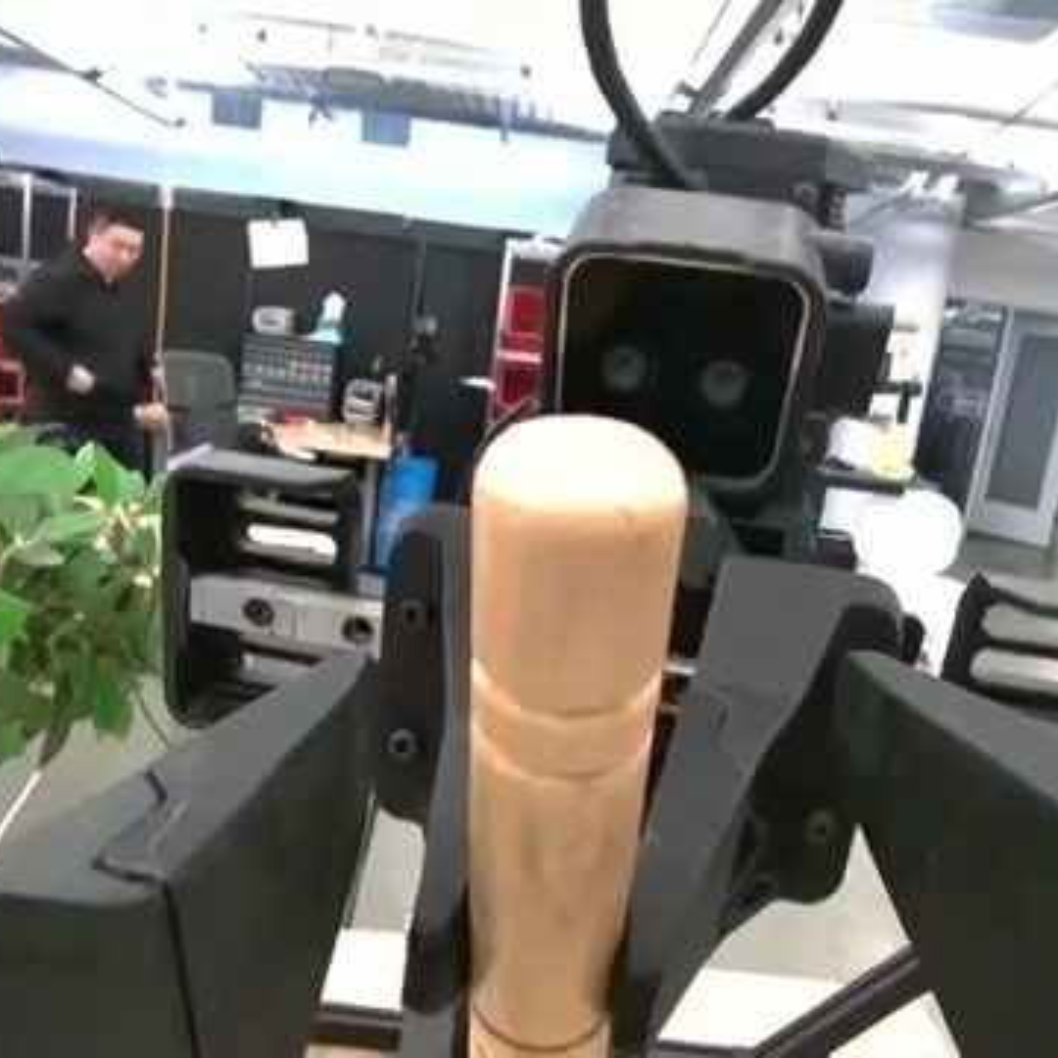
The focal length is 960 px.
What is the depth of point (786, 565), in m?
0.158
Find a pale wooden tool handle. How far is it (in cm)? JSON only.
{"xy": [583, 501], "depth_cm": 7.0}
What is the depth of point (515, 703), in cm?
7.9
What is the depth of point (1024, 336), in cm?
545.3
